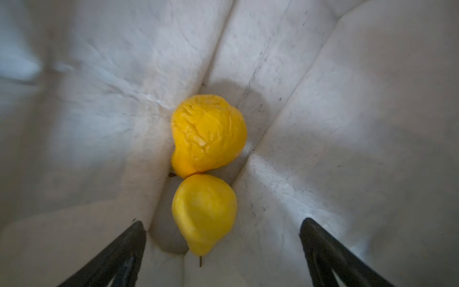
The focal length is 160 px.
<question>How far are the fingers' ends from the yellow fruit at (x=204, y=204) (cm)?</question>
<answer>My estimate: 3.6 centimetres.</answer>
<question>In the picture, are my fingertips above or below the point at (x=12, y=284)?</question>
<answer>In the picture, the fingertips are above the point at (x=12, y=284).</answer>
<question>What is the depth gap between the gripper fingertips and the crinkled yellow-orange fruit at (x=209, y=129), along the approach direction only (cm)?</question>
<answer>About 5.3 centimetres.</answer>
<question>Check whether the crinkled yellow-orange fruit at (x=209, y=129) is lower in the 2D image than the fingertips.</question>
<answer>No.</answer>
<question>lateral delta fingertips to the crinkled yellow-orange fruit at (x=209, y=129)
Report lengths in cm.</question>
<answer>Something like 0.9 centimetres left.</answer>
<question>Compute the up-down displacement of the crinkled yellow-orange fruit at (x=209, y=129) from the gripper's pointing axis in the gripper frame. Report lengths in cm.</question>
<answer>Jog 3.5 centimetres up.</answer>
